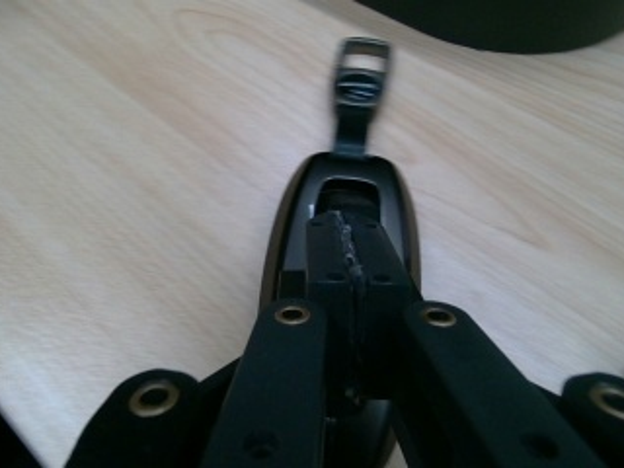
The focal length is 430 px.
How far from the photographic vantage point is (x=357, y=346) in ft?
0.257

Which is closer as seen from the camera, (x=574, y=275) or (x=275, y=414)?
(x=275, y=414)

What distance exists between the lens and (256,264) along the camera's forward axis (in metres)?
0.125

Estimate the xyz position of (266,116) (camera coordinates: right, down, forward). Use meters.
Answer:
(-0.017, -0.043, 0.155)

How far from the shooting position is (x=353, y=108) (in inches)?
5.88

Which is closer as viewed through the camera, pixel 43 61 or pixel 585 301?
pixel 585 301

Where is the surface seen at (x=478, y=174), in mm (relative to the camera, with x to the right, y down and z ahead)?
(56, -20, 144)

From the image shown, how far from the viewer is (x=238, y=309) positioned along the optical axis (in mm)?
119

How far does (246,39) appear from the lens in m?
0.176

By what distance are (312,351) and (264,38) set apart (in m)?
0.152

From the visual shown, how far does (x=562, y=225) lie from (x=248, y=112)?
113 mm

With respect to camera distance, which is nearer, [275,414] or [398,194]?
[275,414]

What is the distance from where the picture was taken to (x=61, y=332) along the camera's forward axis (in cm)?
11.4

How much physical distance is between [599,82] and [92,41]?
0.206 m

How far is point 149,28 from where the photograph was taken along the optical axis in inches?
7.04

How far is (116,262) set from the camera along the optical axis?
0.125 metres
